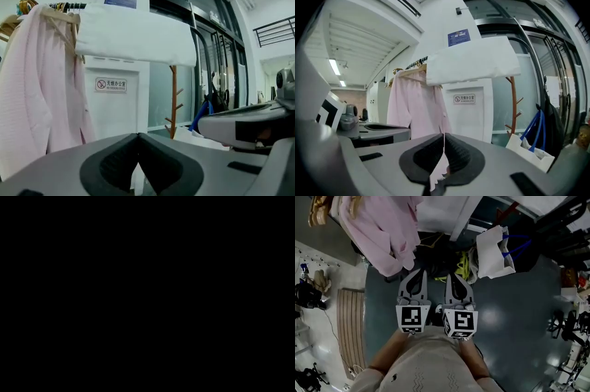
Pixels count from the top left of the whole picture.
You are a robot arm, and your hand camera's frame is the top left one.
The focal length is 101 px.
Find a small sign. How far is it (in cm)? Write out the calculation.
Location: (110, 84)
Opposite edges: (95, 84), (127, 86)
Size in the image = √((127 − 95)² + (86 − 84)²) = 32 px
Actual size ≈ 25.4 cm
Depth = focal length × actual size ÷ size in the image = 101 × 25.4 ÷ 32 = 80.2 cm
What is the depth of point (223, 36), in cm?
175.8
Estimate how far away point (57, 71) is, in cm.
22.9
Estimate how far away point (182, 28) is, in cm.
45.3
